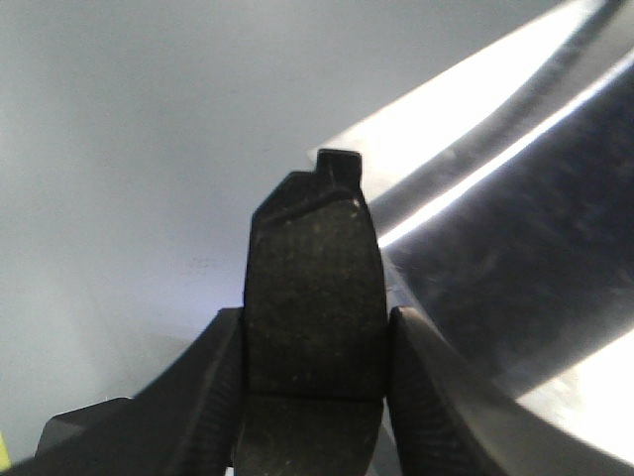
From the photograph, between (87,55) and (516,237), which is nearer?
(516,237)

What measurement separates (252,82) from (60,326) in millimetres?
759

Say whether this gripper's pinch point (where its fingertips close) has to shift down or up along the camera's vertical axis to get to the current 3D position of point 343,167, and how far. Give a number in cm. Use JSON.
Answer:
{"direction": "up", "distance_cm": 4.4}

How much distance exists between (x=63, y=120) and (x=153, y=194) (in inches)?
10.09

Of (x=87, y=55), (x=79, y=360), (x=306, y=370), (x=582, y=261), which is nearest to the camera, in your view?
(x=306, y=370)

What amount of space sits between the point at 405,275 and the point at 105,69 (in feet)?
3.194

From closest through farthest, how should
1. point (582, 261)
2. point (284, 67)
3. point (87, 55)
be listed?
point (582, 261) → point (87, 55) → point (284, 67)

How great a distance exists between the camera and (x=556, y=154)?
0.380 meters

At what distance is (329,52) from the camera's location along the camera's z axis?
1.032m

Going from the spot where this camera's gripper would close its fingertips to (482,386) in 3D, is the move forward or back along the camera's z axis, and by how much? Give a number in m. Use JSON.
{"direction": "back", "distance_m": 0.037}

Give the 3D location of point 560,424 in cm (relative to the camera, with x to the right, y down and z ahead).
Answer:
(15.3, 12.8, 30.9)

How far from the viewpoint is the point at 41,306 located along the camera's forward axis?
1.022 metres

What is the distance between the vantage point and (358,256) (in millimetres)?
111

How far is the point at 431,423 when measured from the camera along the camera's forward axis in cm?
8.7

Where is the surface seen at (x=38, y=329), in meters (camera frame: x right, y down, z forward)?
(-0.573, 0.225, 1.018)

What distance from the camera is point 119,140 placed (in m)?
1.039

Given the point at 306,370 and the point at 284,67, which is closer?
the point at 306,370

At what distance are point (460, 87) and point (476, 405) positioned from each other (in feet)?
1.163

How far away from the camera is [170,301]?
955 mm

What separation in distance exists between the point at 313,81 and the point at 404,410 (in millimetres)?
988

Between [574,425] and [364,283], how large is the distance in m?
0.274

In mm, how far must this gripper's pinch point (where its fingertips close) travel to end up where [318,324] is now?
11

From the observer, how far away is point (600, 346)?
334 millimetres

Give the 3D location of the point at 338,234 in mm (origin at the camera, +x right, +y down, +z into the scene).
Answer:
(5, 3, 111)

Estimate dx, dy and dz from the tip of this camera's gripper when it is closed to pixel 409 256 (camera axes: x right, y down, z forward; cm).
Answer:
(6.7, -0.4, 23.2)

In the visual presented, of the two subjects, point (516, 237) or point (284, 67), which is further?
point (284, 67)

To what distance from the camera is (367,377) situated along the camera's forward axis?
0.113 m
